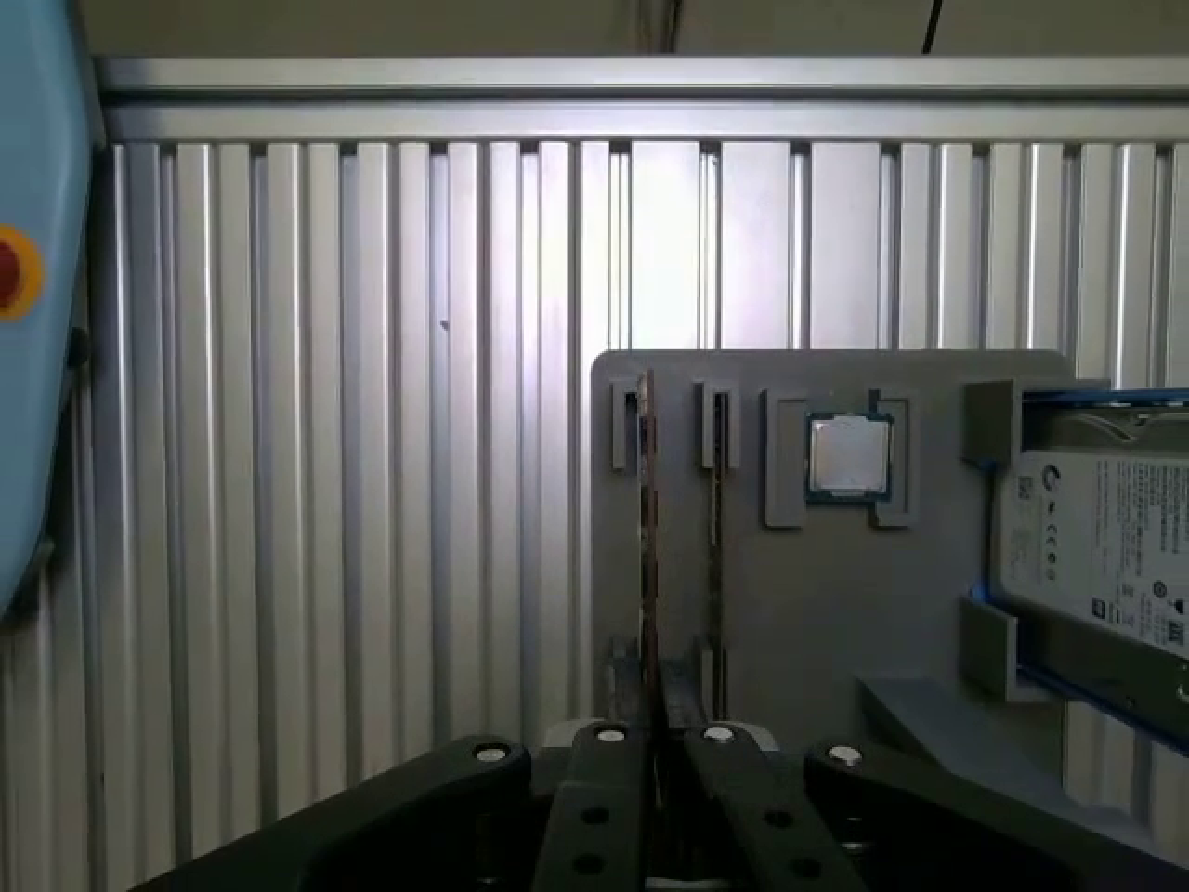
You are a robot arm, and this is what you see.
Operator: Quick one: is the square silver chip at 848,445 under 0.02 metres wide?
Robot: no
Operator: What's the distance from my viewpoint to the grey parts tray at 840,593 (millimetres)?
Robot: 318 millimetres
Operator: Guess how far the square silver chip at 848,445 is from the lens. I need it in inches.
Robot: 11.9 inches
